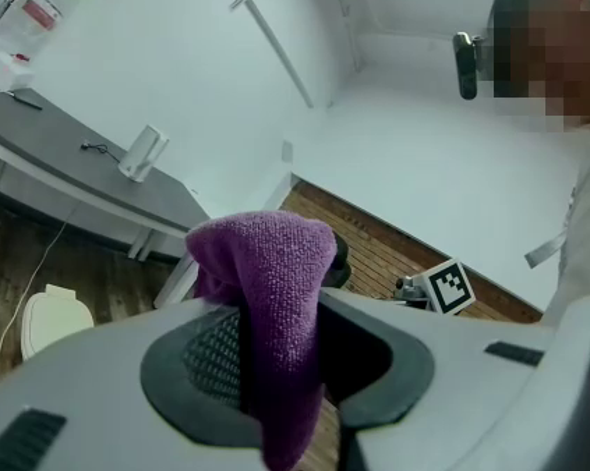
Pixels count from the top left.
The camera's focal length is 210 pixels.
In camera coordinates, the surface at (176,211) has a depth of 89.7 cm.
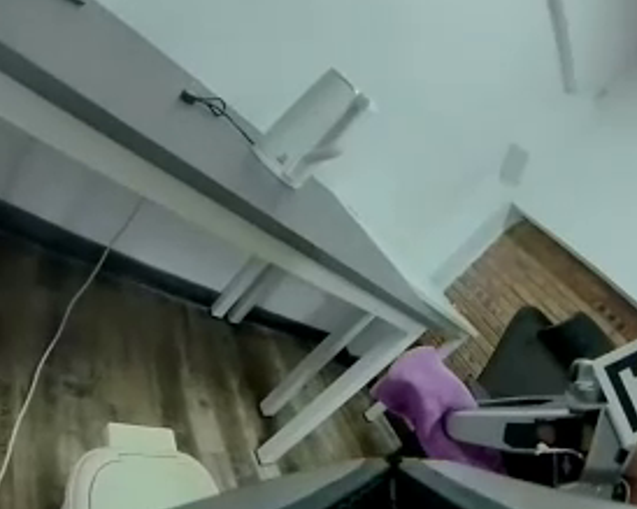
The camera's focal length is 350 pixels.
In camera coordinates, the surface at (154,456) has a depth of 44.1 cm.
